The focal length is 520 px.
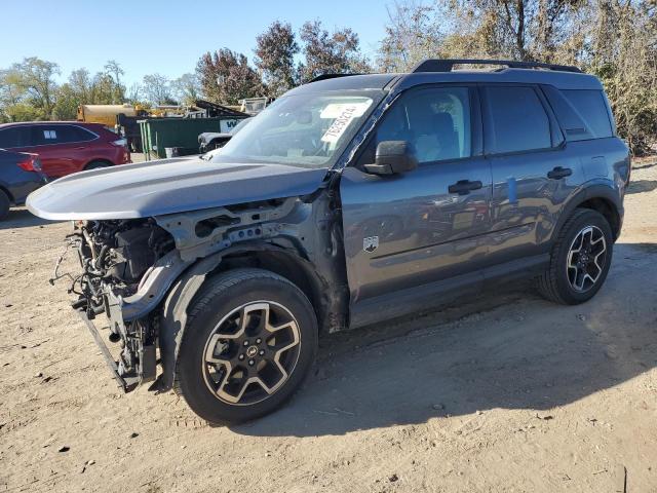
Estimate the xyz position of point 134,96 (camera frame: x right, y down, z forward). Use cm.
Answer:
(-2186, -1699, 5822)

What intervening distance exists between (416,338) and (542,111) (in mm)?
2188

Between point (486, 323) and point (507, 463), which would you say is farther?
point (486, 323)

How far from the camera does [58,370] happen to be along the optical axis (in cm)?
372

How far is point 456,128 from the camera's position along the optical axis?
377 centimetres

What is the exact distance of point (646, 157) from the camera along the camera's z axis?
14250 mm

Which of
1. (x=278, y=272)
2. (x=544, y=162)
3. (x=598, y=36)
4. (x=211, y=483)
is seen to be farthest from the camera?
(x=598, y=36)

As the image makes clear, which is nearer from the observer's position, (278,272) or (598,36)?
(278,272)

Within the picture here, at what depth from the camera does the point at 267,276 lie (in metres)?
2.96

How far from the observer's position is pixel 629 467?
2.64 meters

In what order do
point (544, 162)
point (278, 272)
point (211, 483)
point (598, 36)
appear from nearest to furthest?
point (211, 483) < point (278, 272) < point (544, 162) < point (598, 36)

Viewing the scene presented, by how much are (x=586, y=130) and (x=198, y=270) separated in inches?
147

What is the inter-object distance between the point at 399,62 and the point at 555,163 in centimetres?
1492

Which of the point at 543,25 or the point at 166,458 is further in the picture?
the point at 543,25

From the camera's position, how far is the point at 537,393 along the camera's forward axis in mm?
3297

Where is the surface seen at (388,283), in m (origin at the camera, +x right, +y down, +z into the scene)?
(0.40, 0.25, 3.45)

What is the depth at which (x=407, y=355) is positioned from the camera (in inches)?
150

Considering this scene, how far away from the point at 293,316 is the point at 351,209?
29.2 inches

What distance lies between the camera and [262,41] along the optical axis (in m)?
28.8

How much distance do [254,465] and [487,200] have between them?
241cm

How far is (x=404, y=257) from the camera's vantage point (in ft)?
11.3

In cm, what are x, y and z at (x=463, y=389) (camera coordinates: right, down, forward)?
(88, 93, 335)

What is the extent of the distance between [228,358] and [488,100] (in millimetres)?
2719
